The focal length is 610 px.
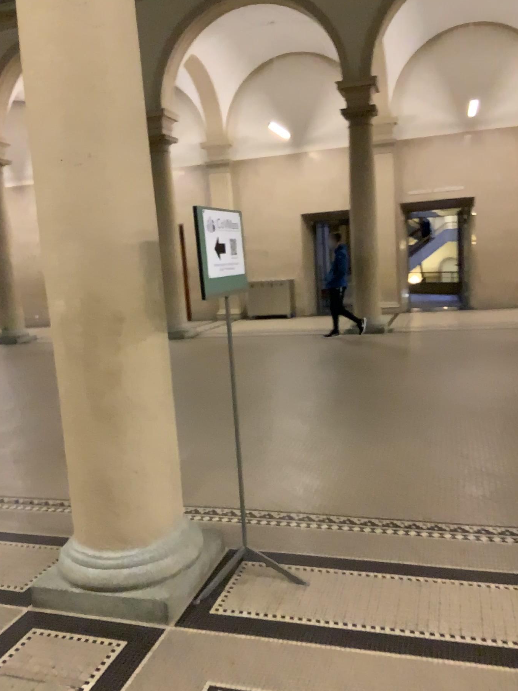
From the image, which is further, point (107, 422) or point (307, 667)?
point (107, 422)

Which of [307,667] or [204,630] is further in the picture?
[204,630]

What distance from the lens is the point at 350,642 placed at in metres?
2.48

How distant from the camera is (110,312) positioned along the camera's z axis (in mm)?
2709

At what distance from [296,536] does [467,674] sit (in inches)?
52.8

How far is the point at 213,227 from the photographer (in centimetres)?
274

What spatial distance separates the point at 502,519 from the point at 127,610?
6.96ft

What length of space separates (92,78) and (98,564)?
7.10 ft

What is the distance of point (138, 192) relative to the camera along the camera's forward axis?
273cm

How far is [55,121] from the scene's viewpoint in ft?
8.57

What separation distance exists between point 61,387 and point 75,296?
0.46 metres

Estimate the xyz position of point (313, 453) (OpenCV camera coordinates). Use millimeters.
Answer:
(433, 860, 4885)

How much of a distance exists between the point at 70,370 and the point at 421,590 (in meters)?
1.91

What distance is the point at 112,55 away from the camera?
2.59 m

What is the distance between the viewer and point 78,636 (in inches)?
105

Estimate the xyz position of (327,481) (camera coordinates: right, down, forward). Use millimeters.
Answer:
(479, 951, 4272)

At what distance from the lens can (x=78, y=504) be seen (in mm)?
2848

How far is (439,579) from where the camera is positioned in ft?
9.62

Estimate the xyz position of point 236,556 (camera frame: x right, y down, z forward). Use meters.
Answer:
(-0.12, 1.13, 3.28)

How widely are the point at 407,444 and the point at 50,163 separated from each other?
3.43 metres

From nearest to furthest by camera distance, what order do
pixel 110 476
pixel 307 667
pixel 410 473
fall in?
1. pixel 307 667
2. pixel 110 476
3. pixel 410 473

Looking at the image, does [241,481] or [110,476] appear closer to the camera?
[110,476]

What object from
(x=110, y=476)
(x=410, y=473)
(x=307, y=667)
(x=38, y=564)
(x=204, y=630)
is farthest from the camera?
(x=410, y=473)
